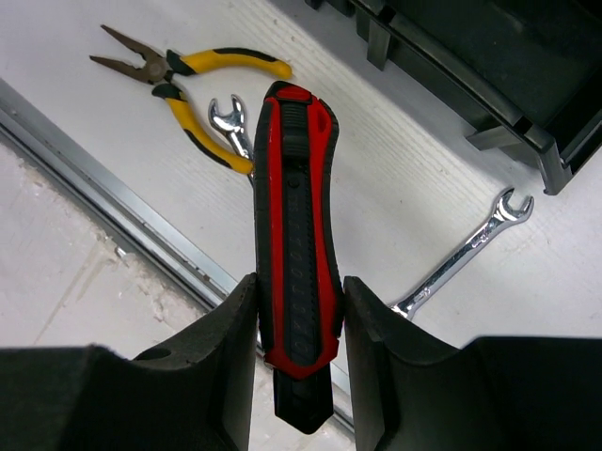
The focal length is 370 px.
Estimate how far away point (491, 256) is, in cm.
26.7
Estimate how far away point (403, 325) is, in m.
0.09
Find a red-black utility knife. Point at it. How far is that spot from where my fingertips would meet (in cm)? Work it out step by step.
Where the fingertips would meet: at (300, 286), depth ~ 14.9 cm
Red-black utility knife: at (296, 236), depth ~ 14.3 cm
Forward = object depth - fingertip depth = 14.3 - 14.9 = -0.6 cm
Right of the fingertips ~ -0.1 cm
Down from the fingertips ~ -2.0 cm
Straight-line distance = sqrt(forward**2 + right**2 + down**2) = sqrt((-0.6)**2 + (-0.1)**2 + (-2.0)**2) = 2.1 cm
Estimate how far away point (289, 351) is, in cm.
12.3
